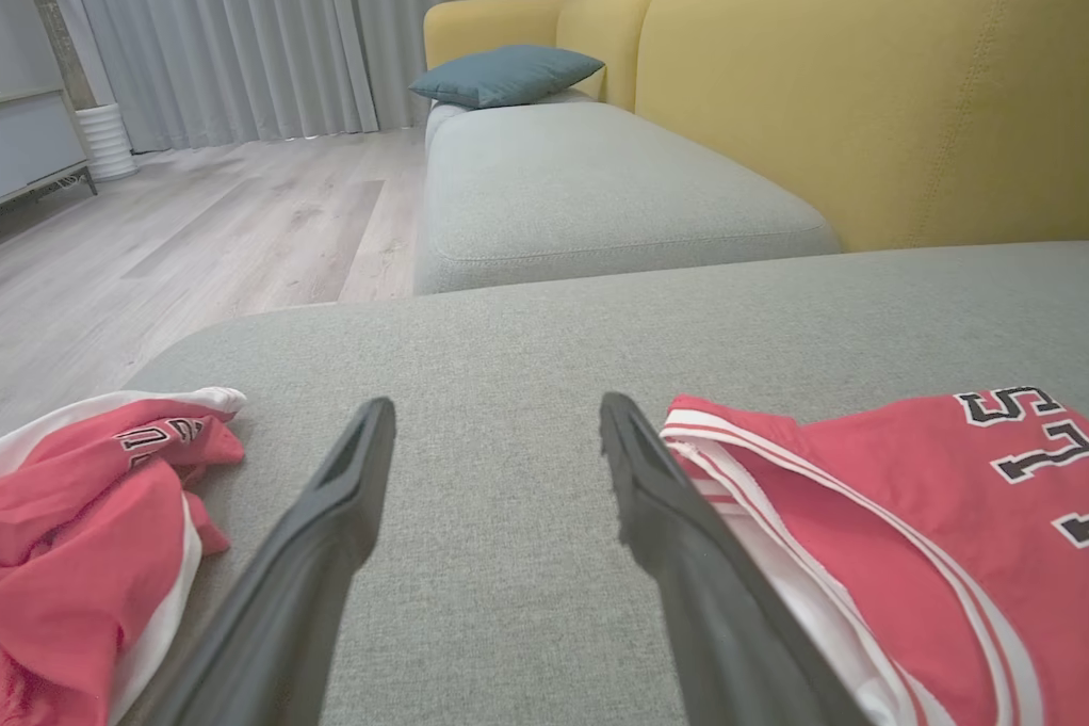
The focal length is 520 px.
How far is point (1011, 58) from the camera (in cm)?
50.7
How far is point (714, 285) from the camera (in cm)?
44.5
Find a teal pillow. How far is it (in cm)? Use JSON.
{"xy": [507, 75], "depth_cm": 157.6}
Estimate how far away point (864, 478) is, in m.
0.216
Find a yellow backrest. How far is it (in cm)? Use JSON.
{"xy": [943, 91], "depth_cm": 55.2}
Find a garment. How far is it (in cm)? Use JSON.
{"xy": [966, 517], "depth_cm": 19.9}
